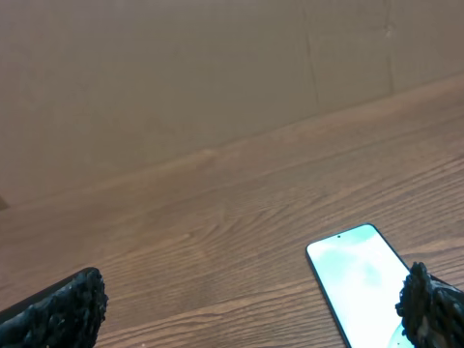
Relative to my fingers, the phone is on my right.
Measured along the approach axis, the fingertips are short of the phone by 14.7 cm.
